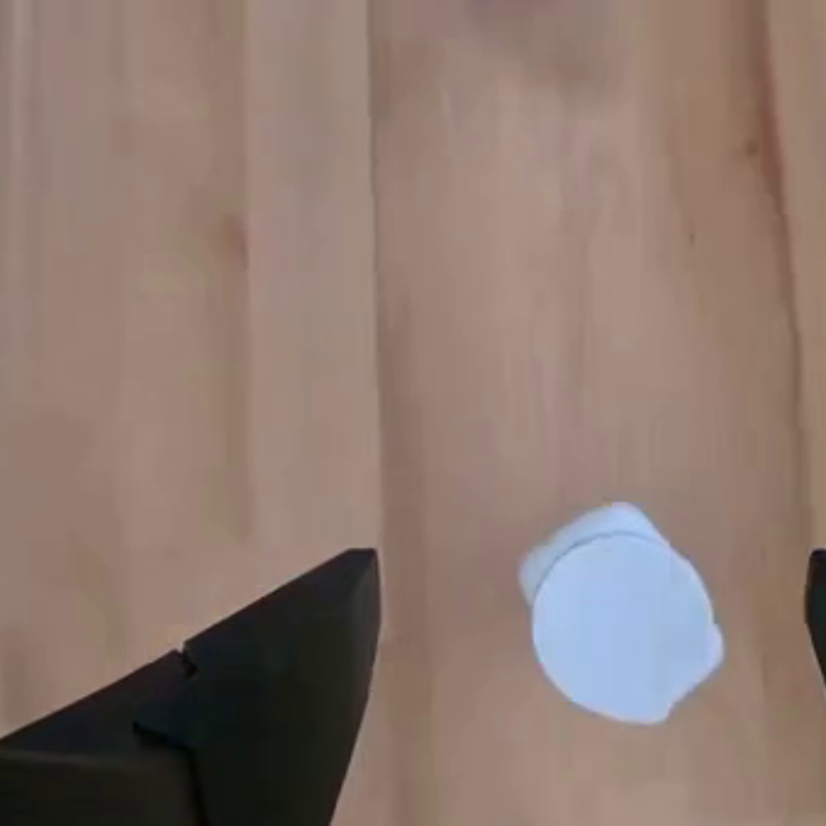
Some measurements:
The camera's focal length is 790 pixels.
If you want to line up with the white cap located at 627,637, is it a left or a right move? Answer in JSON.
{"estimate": "right"}
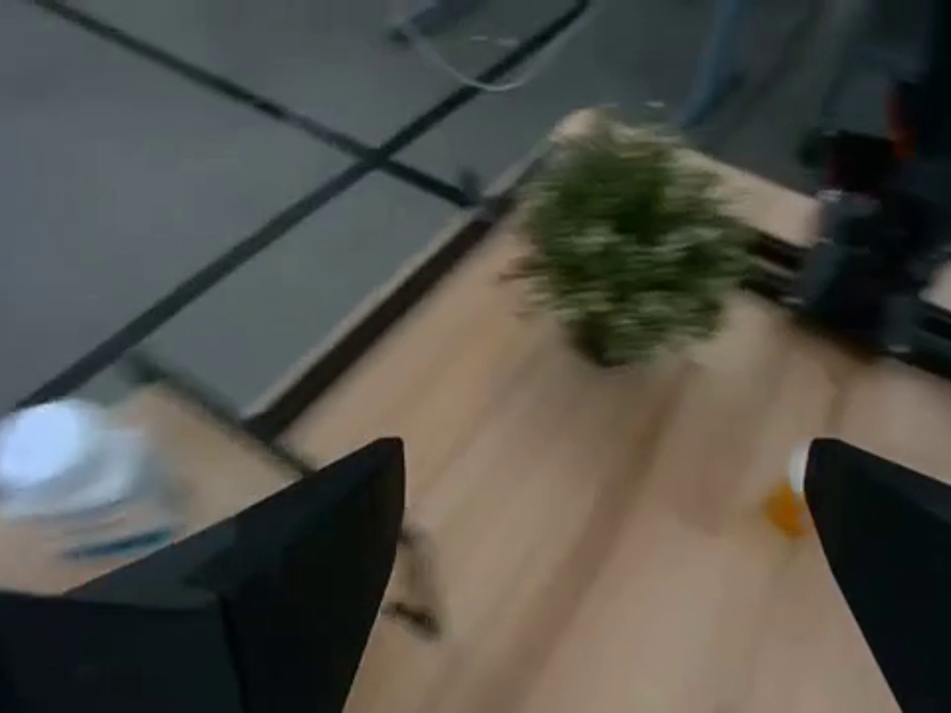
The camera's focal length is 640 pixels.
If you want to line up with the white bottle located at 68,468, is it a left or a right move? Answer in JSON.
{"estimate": "left"}
